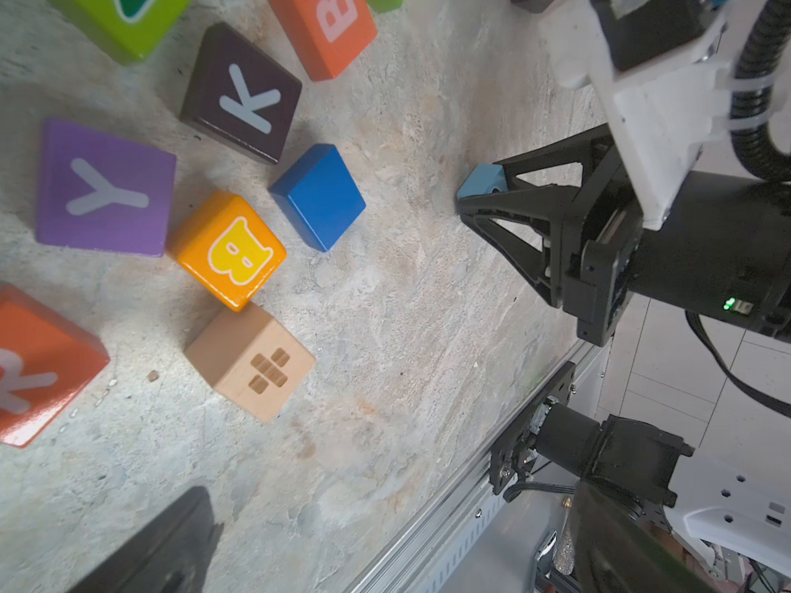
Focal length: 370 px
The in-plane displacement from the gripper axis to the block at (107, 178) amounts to 7.6 cm left and 6.8 cm up.
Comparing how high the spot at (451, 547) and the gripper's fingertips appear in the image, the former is lower.
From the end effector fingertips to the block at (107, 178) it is 10.9 cm.
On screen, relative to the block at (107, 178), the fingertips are lower.
